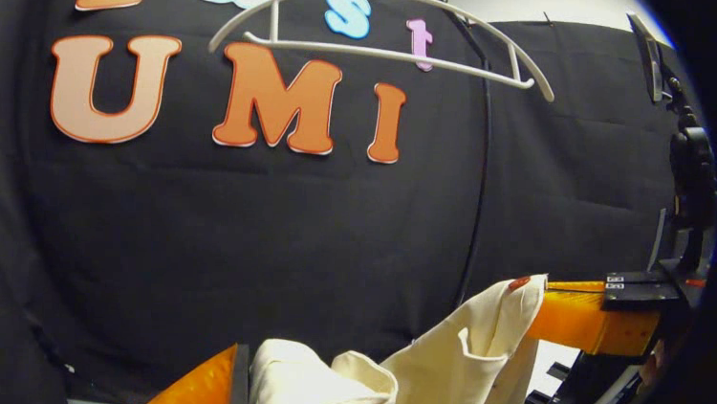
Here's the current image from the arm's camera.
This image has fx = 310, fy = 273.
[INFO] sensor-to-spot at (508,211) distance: 116 centimetres
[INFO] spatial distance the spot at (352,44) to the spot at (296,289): 88 centimetres
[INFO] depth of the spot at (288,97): 75 centimetres
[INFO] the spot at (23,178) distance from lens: 41 centimetres
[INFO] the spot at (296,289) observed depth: 89 centimetres
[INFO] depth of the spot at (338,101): 83 centimetres
